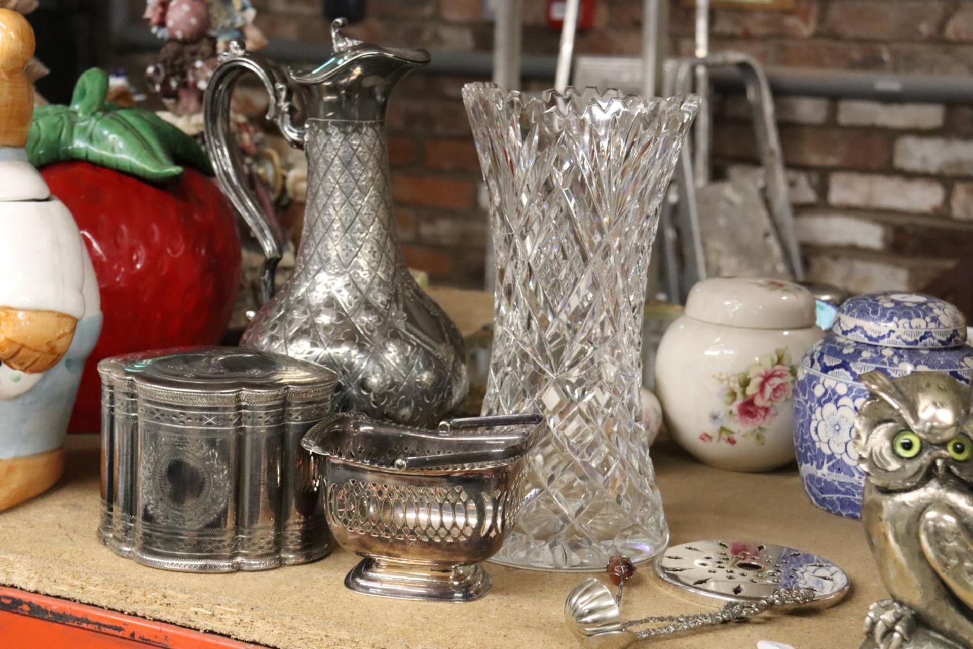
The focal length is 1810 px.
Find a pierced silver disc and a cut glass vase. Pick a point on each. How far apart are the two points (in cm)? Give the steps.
Pierced silver disc: pixel (748, 572), depth ≈ 96.4 cm
Cut glass vase: pixel (576, 305), depth ≈ 100.0 cm
Offset in the image plane ≈ 16.8 cm
Depth offset = 100.0 − 96.4 = 3.6 cm
Distance = √(offset in the image plane² + depth offset²) = √(16.8² + 3.6²) = 17.2 cm
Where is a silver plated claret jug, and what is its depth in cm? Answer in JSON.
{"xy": [342, 235], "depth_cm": 107.2}
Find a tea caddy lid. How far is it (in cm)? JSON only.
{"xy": [219, 374], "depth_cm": 94.9}
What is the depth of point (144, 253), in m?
1.138
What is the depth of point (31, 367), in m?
0.996
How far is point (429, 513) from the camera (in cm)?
91.0
